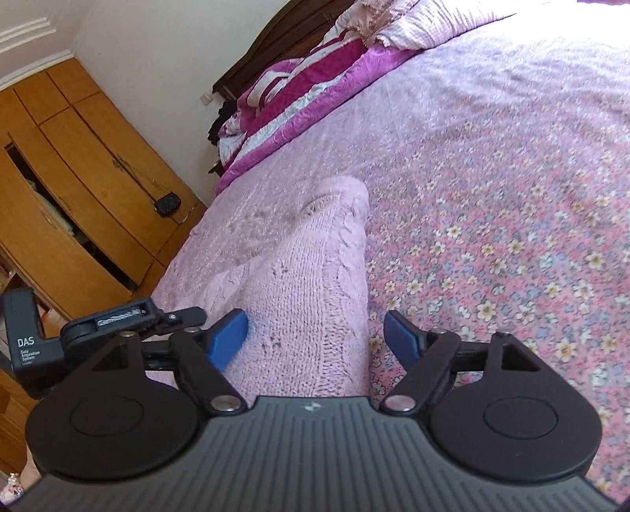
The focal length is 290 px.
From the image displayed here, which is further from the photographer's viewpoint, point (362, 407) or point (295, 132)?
point (295, 132)

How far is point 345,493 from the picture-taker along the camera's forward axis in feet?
0.119

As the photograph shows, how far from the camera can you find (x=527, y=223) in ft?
0.472

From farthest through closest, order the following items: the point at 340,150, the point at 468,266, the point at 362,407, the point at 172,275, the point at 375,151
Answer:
1. the point at 172,275
2. the point at 340,150
3. the point at 375,151
4. the point at 468,266
5. the point at 362,407

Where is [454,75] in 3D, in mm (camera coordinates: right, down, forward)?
(283, -345, 473)

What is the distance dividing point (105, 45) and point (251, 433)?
308.3 centimetres

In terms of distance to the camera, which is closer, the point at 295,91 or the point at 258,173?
the point at 258,173

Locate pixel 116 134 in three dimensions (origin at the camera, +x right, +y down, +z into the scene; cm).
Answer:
(-175.2, -98.7, 203.7)

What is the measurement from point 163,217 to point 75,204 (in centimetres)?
81.1

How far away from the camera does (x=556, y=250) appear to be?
12.0cm

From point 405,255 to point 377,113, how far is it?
47.8 cm

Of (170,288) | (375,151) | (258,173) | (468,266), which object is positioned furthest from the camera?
(258,173)

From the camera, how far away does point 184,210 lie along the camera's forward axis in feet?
8.039

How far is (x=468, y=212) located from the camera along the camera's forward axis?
187 millimetres

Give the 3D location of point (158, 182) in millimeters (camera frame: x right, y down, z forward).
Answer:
(-1378, -553, 2300)

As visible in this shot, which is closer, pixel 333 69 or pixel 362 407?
pixel 362 407

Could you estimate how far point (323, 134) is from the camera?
76.3cm

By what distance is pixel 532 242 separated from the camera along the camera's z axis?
5.30 inches

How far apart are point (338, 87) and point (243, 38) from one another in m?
1.289

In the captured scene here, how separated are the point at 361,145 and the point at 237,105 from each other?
165.1 cm

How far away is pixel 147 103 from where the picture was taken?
2052mm

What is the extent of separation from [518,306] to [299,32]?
201.5cm

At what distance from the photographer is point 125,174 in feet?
6.697
